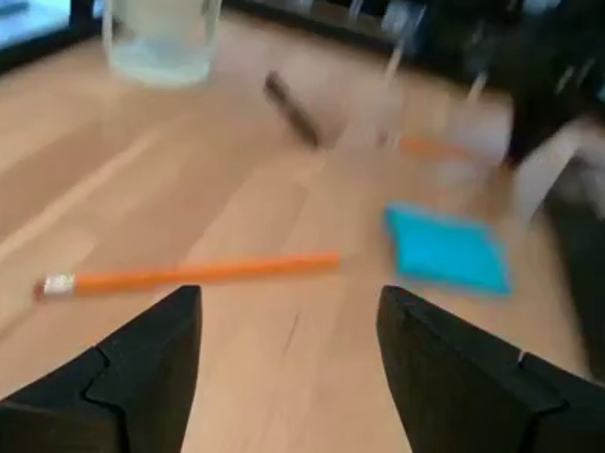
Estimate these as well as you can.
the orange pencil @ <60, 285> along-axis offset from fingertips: 136 mm
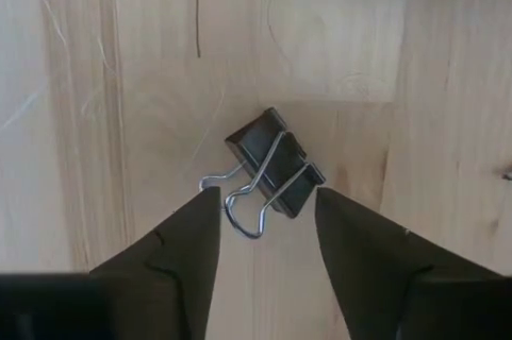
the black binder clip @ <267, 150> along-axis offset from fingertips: 7 mm
